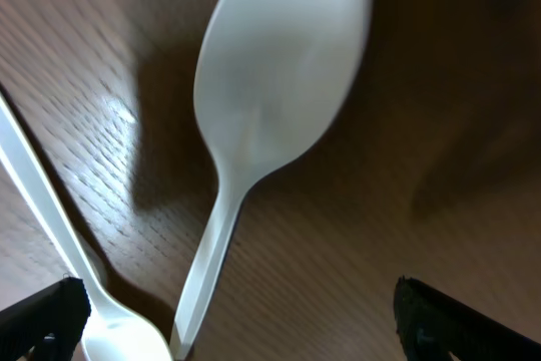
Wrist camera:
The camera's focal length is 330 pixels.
how much the gripper must go left-right, up-down and front-back for touching the white plastic spoon at [282, 49]? Report lengths in cm. No need to be exact.
Go 1 cm right, 7 cm up and 2 cm forward.

Is the target, the white handle at [197, 292], left or right of where the fingers are?
Should be left.

how far do I still have to push forward to be even with the white handle at [197, 292]
Report lengths in cm. No need to be exact.
About 3 cm.

